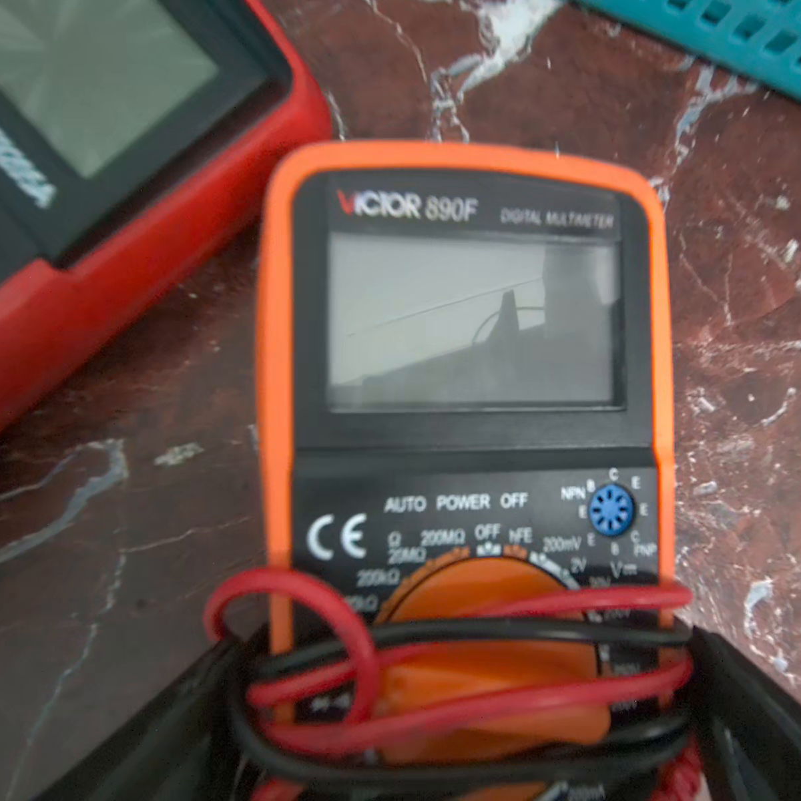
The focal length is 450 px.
Straight-line range from the fingertips to the orange multimeter located at (464, 320): 65 millimeters.
